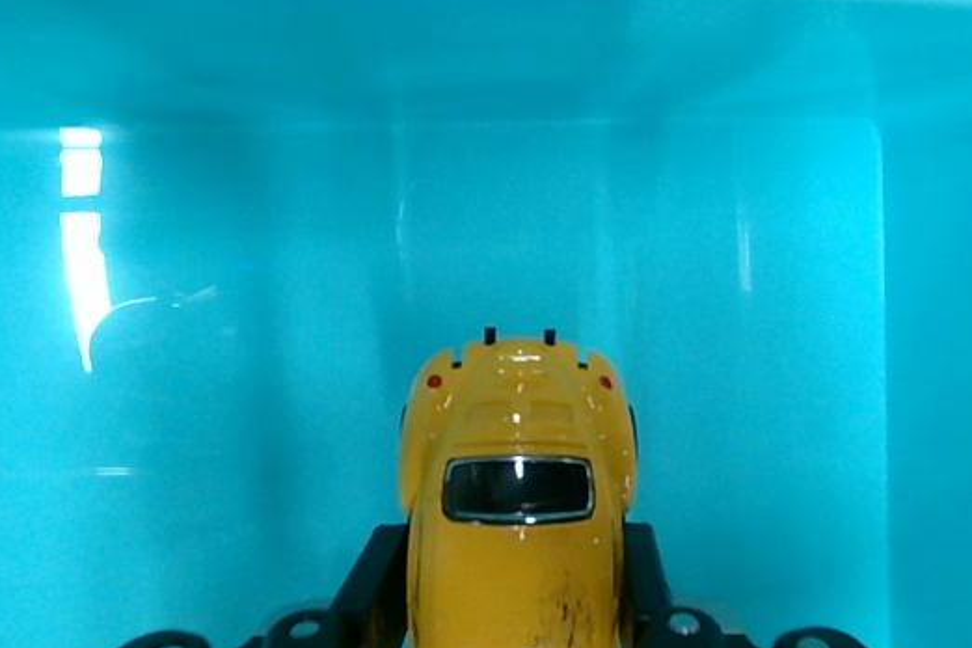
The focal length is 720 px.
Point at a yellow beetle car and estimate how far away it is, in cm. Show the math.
Position in the image: (520, 459)
Edge pixels: (410, 528), (621, 528)
Apparent span = 621 − 410 = 211 px
Real span ≈ 4.0 cm
Distance = focal length × real span ÷ apparent span = 720 × 4.0 ÷ 211 = 13.6 cm
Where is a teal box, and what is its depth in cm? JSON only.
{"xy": [272, 159], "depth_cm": 18.9}
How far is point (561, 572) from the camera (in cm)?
12.8
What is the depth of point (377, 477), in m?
0.203
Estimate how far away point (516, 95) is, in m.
0.179
